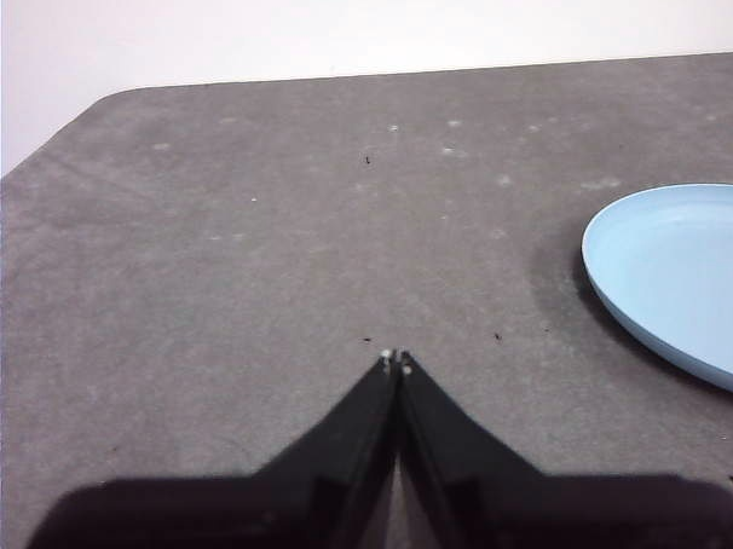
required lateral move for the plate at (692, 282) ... right
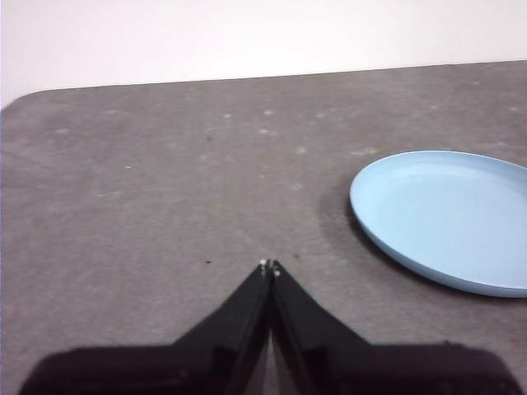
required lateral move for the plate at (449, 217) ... right
